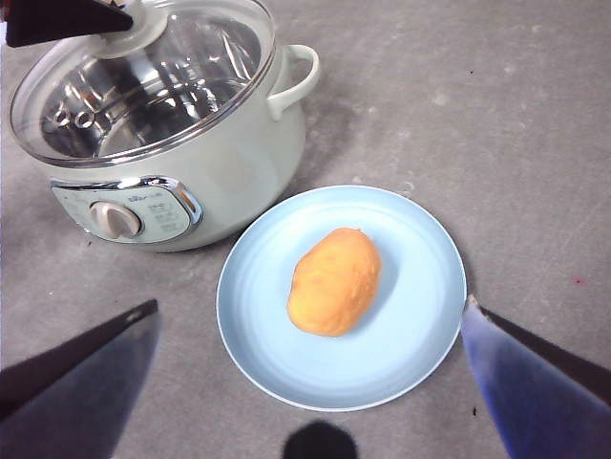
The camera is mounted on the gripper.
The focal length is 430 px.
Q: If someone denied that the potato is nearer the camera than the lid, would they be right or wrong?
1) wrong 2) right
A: 1
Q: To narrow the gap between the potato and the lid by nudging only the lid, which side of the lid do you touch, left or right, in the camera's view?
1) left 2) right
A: 1
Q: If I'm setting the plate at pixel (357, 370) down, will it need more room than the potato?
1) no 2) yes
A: 2
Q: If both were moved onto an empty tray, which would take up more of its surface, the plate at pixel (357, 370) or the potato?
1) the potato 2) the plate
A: 2
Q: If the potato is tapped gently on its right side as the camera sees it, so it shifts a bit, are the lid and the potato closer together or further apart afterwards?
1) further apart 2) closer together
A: 2
